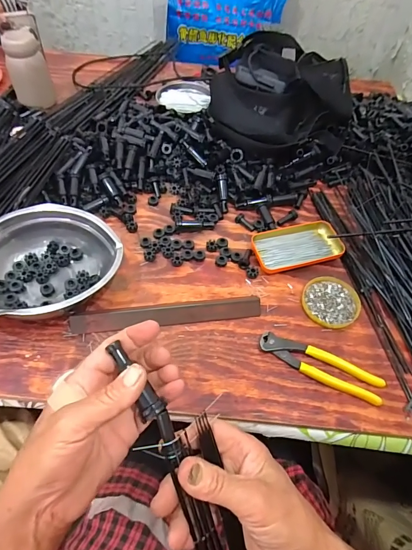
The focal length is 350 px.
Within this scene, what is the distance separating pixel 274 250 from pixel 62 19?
192.0 cm

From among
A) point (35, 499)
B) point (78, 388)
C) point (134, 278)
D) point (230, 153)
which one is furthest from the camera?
point (230, 153)

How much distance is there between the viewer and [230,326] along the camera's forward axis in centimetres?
50.8

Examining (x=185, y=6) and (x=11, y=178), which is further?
(x=185, y=6)

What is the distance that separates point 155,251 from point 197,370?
0.682ft

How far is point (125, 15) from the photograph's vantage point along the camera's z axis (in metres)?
1.683

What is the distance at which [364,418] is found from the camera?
0.443m

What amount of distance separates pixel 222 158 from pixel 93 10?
1571 millimetres

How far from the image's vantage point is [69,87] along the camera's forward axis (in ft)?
2.964

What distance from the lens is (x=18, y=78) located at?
0.764 meters

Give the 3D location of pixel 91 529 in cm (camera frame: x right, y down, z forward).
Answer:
(-15.7, 35.0, 48.8)

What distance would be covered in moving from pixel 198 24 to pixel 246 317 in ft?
4.792

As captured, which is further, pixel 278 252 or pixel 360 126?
pixel 360 126

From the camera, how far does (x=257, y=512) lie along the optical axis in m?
0.253

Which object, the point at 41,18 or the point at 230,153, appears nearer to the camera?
the point at 230,153

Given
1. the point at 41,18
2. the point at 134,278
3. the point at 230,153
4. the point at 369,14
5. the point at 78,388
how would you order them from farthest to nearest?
the point at 41,18 > the point at 369,14 > the point at 230,153 > the point at 134,278 > the point at 78,388

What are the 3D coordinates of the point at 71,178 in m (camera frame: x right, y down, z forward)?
(-0.241, -0.173, 0.633)

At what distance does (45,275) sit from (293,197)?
44.1 cm

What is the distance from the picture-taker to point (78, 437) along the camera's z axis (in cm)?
23.5

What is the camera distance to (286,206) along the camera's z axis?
64.7cm

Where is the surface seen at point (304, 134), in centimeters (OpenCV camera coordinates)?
(19.5, -27.8, 70.1)

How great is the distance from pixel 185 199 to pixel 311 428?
423mm

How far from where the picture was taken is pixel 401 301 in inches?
20.60
